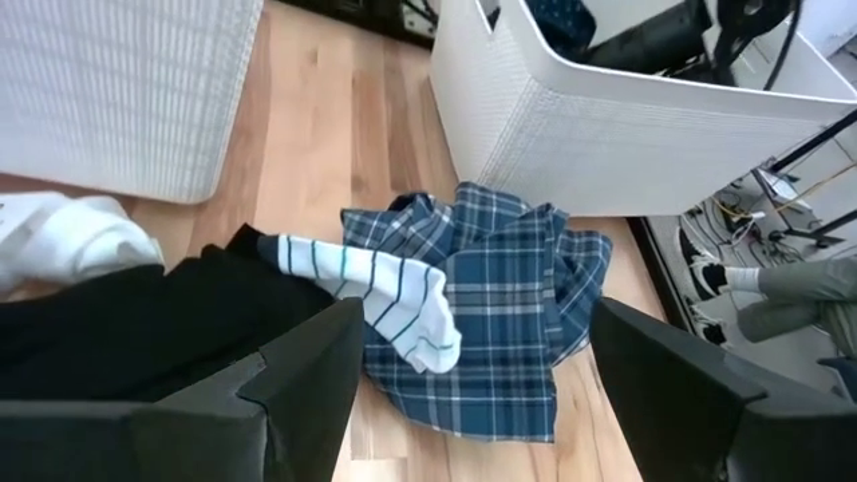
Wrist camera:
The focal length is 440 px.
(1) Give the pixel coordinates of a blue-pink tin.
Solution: not in this picture
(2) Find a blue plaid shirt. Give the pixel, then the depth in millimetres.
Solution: [509, 295], 326 mm
